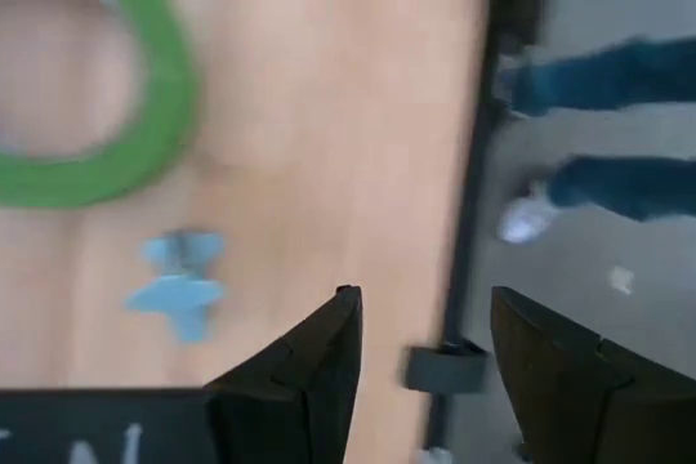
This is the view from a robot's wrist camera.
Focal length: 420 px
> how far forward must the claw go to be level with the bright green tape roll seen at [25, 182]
7.3 cm
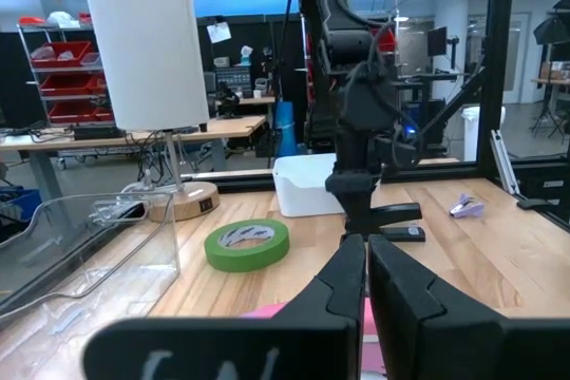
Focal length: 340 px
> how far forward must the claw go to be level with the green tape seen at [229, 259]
29.6 cm
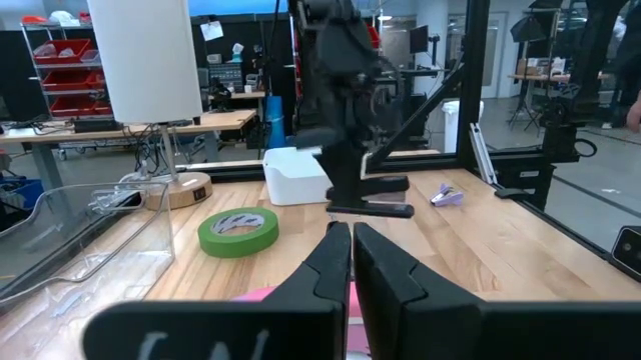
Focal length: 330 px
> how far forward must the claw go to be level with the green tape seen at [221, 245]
29.7 cm
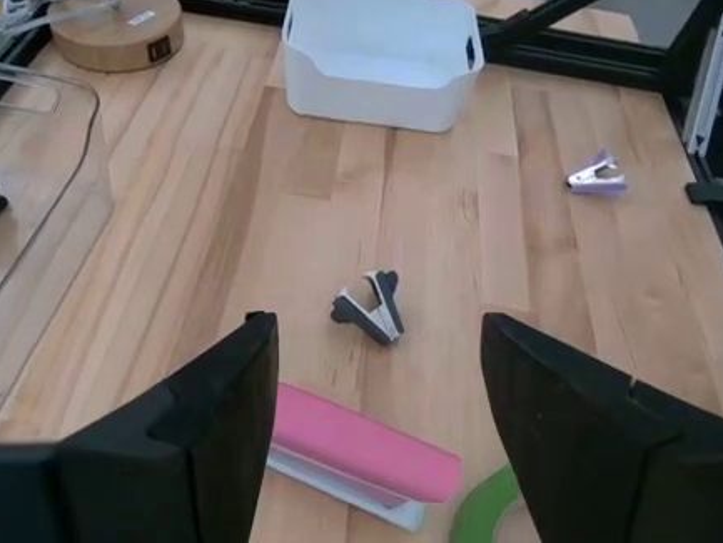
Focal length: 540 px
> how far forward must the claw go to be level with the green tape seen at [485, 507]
15.8 cm
